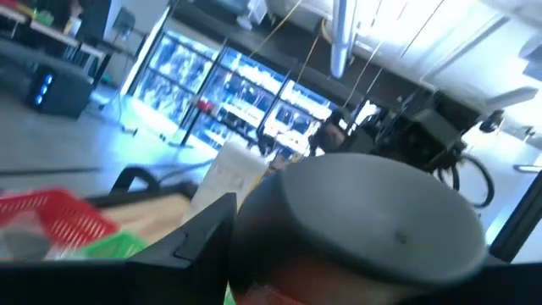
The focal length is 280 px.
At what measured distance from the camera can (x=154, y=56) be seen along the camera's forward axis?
4.807 m

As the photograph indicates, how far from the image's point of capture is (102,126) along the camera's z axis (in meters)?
3.546

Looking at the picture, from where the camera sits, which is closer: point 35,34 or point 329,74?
point 35,34

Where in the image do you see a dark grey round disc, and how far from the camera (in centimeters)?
[372, 215], 5.7 centimeters

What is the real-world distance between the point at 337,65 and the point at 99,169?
11.249 ft

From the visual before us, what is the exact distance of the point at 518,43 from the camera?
273.9 centimetres

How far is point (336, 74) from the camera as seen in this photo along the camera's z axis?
4.429 metres

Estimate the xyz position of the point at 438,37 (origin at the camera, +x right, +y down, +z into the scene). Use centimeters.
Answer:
(195.9, -138.9, 321.1)

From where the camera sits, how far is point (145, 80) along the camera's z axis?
4821 millimetres

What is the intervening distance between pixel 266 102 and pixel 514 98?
10.901 feet

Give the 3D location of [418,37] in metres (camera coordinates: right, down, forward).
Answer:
(1.816, -1.460, 3.379)

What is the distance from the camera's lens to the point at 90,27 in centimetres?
353.9

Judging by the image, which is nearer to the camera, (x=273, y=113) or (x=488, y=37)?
(x=488, y=37)

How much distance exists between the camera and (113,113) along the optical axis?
411.5 cm

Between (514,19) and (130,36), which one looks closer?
(514,19)

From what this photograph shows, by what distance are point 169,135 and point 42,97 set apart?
6.424 ft

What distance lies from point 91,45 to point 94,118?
0.925 m

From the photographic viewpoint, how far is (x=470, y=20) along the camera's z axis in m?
2.769
